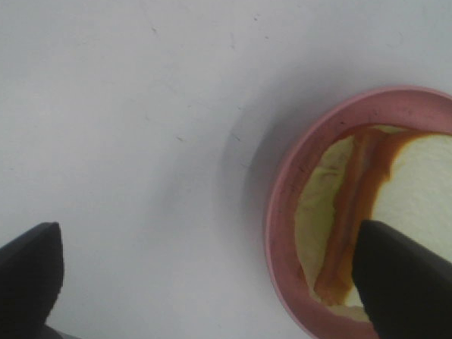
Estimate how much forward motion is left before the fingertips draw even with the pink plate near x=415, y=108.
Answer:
Approximately 17.5 cm.
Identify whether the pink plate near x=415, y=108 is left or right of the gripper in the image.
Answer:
Right.
